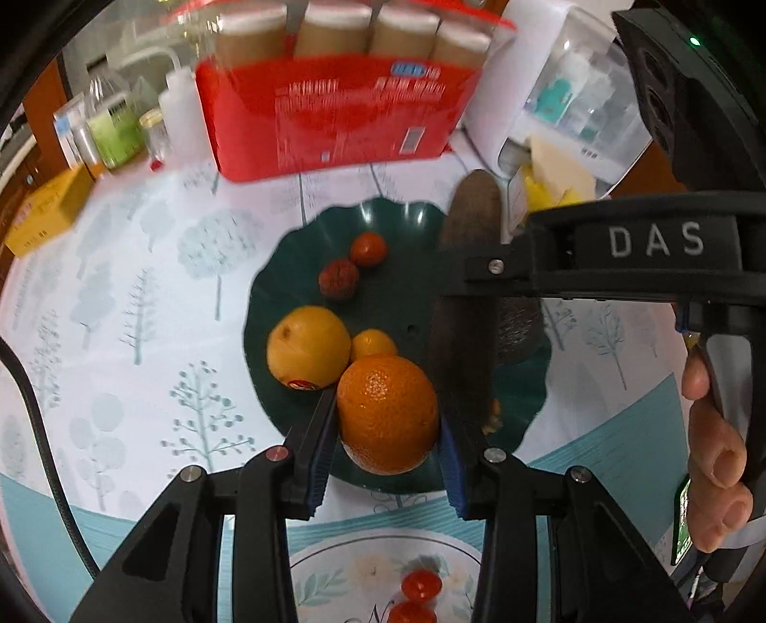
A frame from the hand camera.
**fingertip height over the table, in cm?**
The drop is 7.7 cm.

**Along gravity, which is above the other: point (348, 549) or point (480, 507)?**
It's point (480, 507).

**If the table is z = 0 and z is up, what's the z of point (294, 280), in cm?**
Its height is 1.5 cm.

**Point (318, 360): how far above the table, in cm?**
It's 4.4 cm up.

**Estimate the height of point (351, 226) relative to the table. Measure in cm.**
It's 1.8 cm up.

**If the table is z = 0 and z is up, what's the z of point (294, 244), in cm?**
It's 2.3 cm up.

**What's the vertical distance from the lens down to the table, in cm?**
The camera is at 20.9 cm.

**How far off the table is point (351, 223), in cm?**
It's 1.9 cm up.

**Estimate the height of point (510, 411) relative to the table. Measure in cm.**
Its height is 1.5 cm.

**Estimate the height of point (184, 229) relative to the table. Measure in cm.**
Its height is 0.0 cm.

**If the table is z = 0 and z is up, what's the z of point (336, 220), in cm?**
It's 2.2 cm up.

